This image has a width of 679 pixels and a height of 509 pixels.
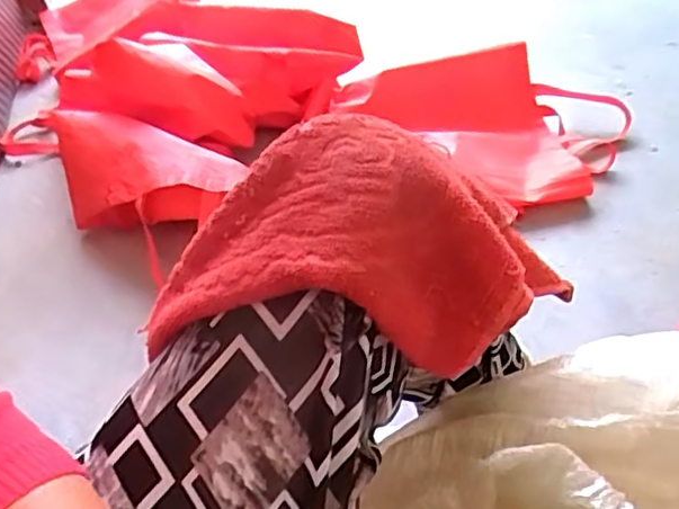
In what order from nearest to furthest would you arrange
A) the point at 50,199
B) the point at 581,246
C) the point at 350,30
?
the point at 581,246 < the point at 50,199 < the point at 350,30

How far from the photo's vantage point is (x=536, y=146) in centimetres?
114.0

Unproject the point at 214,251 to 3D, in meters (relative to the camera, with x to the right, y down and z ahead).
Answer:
(-0.075, -0.002, 0.418)

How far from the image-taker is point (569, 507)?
1.443 ft

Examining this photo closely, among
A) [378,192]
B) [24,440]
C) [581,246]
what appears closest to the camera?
[24,440]

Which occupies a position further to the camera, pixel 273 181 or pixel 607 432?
pixel 607 432

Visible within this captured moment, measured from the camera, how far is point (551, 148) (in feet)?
3.757

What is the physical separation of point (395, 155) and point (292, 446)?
173 millimetres

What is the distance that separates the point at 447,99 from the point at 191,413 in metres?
0.986

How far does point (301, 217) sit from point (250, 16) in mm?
1052

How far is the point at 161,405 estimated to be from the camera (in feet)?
1.248

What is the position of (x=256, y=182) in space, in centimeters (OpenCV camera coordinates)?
(-5.1, -4.4, 42.4)

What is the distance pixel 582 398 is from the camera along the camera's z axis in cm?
52.4

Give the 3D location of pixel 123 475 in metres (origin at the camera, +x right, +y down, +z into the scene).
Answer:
(-0.113, 0.116, 0.365)

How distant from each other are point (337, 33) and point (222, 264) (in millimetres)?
943

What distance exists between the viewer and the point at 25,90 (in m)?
1.472

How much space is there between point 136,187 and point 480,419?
0.644m

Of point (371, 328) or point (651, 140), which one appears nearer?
point (371, 328)

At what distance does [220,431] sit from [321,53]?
987mm

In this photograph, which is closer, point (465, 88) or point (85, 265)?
point (85, 265)

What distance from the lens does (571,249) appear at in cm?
98.3

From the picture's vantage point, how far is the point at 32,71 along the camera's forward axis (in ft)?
4.946

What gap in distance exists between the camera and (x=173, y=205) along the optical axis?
3.158 feet
